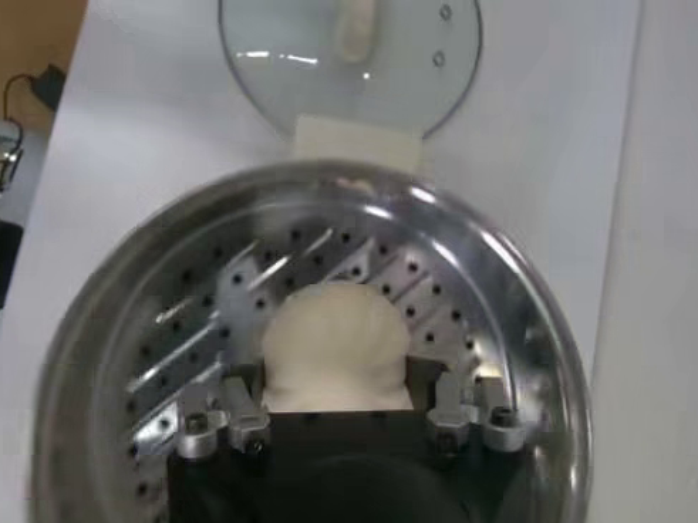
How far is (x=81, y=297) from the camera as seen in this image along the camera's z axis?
23.1 centimetres

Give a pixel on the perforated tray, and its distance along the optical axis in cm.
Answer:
[208,320], 30.7 cm

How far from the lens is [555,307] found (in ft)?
0.88

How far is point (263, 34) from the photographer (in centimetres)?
48.8

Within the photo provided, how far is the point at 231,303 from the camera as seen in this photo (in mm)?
311

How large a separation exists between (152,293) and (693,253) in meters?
0.57

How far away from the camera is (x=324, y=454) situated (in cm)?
14.4

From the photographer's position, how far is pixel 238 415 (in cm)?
15.1

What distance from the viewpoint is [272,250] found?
1.043 ft

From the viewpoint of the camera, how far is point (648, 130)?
551mm

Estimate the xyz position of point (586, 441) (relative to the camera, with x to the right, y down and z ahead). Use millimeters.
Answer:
(129, 98, 259)

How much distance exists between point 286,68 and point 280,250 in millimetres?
260

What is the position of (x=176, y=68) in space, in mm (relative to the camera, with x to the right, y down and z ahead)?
(-176, -196, 470)

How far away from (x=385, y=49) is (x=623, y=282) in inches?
14.28

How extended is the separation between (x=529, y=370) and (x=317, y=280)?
0.14 m

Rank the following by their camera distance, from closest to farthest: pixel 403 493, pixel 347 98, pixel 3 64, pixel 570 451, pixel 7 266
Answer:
1. pixel 403 493
2. pixel 570 451
3. pixel 347 98
4. pixel 7 266
5. pixel 3 64

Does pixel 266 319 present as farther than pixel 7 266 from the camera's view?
No

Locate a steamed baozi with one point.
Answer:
[336,340]

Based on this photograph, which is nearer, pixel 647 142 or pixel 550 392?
pixel 550 392
